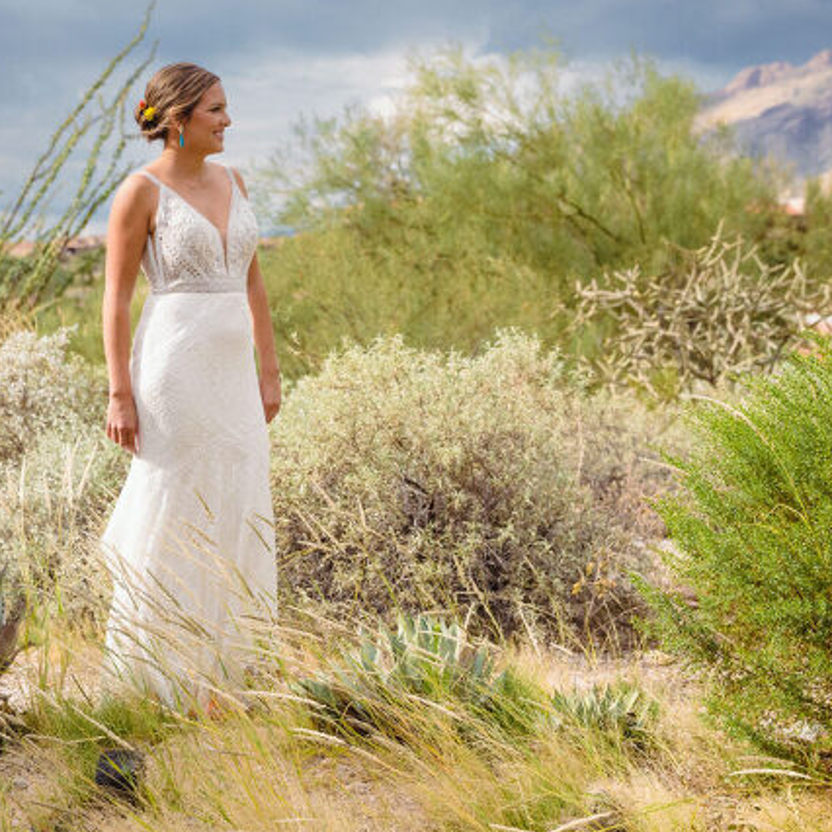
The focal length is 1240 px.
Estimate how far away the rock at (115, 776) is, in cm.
312.7
